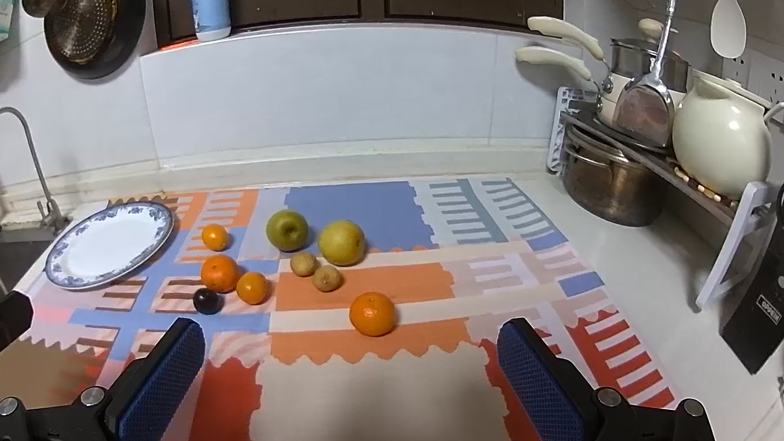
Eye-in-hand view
Taking the green fruit @ (286, 230) as the reference point, is the blue-and-white plate @ (119, 237) to the right or to the left in the picture?
[A] right
[B] left
[B]

is the green fruit @ (286, 230) narrow enough for a gripper opening of 30mm?
[A] Yes
[B] No
[B]

